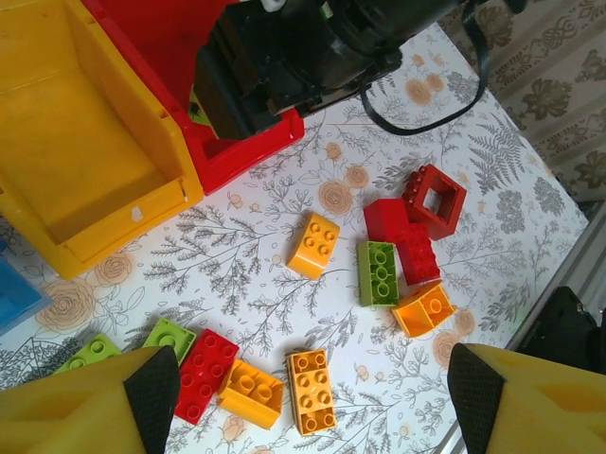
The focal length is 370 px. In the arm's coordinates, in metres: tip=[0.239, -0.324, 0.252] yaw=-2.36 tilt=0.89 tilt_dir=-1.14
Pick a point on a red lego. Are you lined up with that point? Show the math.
Red lego: pixel (209, 361)
Where the gripper would land if lowered vertically: (203, 366)
Gap right in the picture ≈ 0.005 m
Gap up in the picture ≈ 0.004 m
Picture right, in the arm's axes = (cos(yaw), sin(yaw)) = (cos(-2.36), sin(-2.36)) = (-0.710, -0.704)
Picture up, in the arm's axes = (-sin(yaw), cos(yaw)) = (0.704, -0.710)
Move = gap right × picture right + gap up × picture up = 0.005 × (-0.710, -0.704) + 0.004 × (0.704, -0.710) = (-0.001, -0.006) m
New position = tip + move = (0.239, -0.324) + (-0.001, -0.006) = (0.238, -0.330) m
Distance to move = √((-0.001)² + (-0.006)²) = 0.006 m
Lined up (within 0.02 m)? 0.006 < 0.02, so yes
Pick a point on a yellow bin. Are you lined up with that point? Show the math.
Yellow bin: pixel (98, 169)
Where the gripper would land if lowered vertically: (203, 366)
Gap right in the picture ≈ -0.100 m
Gap up in the picture ≈ 0.157 m
Picture right, in the arm's axes = (cos(yaw), sin(yaw)) = (cos(-2.36), sin(-2.36)) = (-0.710, -0.704)
Picture up, in the arm's axes = (-sin(yaw), cos(yaw)) = (0.704, -0.710)
Move = gap right × picture right + gap up × picture up = -0.100 × (-0.710, -0.704) + 0.157 × (0.704, -0.710) = (0.182, -0.041) m
New position = tip + move = (0.239, -0.324) + (0.182, -0.041) = (0.421, -0.365) m
Distance to move = √(0.182² + (-0.041)²) = 0.187 m
Lined up (within 0.02 m)? 0.187 ≥ 0.02, so no
